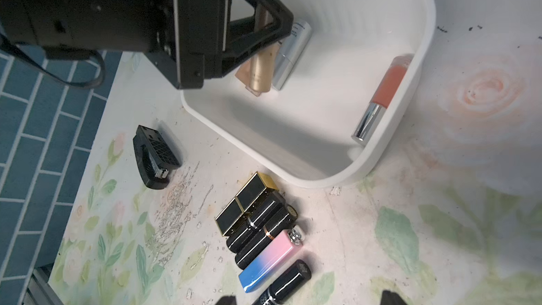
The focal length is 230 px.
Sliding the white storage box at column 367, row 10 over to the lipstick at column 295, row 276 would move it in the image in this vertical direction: down.
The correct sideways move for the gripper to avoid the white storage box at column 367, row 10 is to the left.
